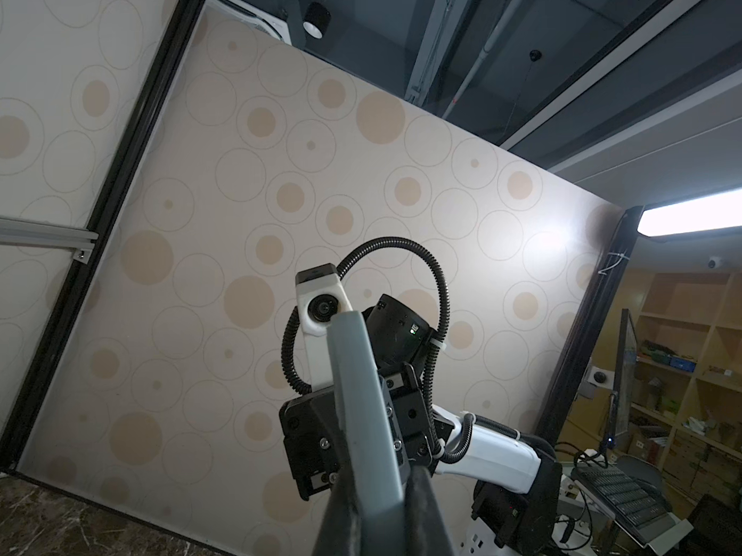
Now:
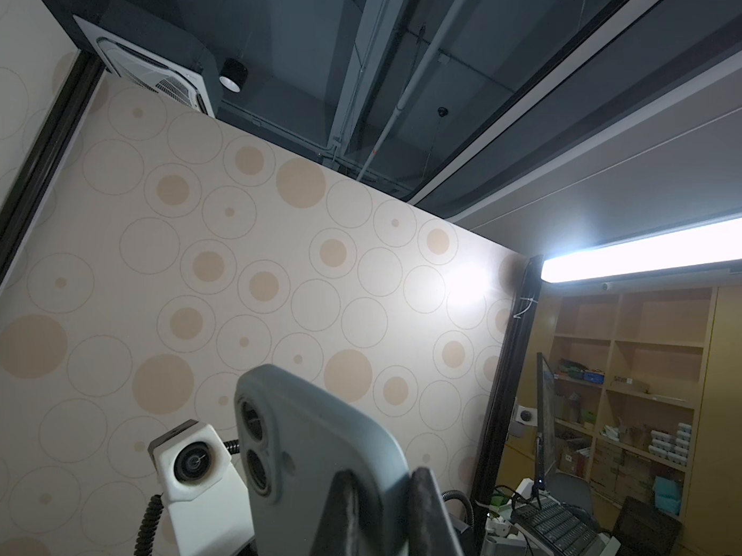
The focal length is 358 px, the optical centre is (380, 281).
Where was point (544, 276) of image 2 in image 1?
[641, 229]
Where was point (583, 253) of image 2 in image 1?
[700, 201]
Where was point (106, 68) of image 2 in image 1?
[206, 2]
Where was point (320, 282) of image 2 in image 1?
[393, 220]
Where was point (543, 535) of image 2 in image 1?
[605, 496]
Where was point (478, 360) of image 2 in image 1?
[551, 315]
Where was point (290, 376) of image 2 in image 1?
moved
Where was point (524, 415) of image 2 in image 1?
[598, 377]
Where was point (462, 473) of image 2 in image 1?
[523, 424]
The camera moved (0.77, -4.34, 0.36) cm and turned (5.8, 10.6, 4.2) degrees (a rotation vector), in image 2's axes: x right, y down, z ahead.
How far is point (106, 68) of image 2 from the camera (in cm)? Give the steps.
Same point in image 1: (206, 2)
Lens distortion: small, but non-square pixels can throw off triangulation
Depth by eye ≈ 71.0 cm
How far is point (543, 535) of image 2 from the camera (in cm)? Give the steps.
Same point in image 1: (605, 496)
Lens distortion: small, but non-square pixels can throw off triangulation
Depth by eye ≈ 69.9 cm
